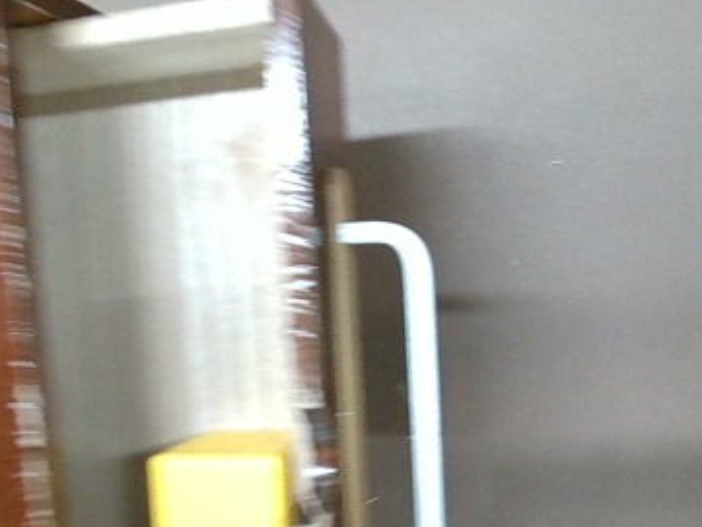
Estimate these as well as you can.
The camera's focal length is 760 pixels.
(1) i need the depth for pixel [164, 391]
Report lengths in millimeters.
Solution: Depth: 312 millimeters.
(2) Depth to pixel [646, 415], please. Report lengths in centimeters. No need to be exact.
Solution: Around 39 centimeters.
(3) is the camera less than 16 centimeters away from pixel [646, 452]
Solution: no
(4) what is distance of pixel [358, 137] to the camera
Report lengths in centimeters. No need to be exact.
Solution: It's roughly 42 centimeters from the lens.
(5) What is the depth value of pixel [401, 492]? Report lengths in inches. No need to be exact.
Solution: Looks like 16 inches.
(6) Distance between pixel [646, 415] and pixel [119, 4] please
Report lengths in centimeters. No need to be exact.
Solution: approx 38 centimeters
